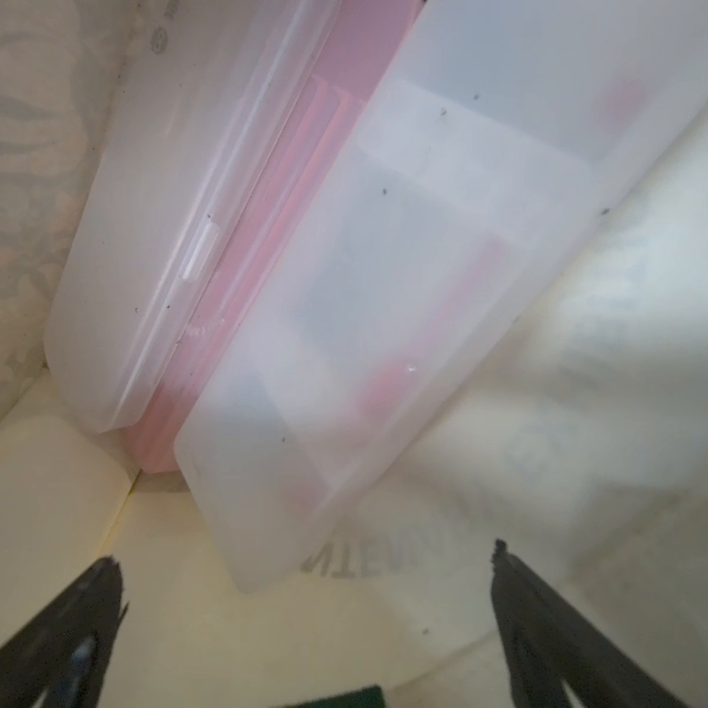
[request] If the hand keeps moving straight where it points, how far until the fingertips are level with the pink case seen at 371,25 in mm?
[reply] 96
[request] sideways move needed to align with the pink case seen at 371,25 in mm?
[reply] 20 right
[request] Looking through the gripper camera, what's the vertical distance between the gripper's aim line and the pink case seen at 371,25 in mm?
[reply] 118 up
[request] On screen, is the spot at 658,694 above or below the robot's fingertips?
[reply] below
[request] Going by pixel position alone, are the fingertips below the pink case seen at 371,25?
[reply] yes
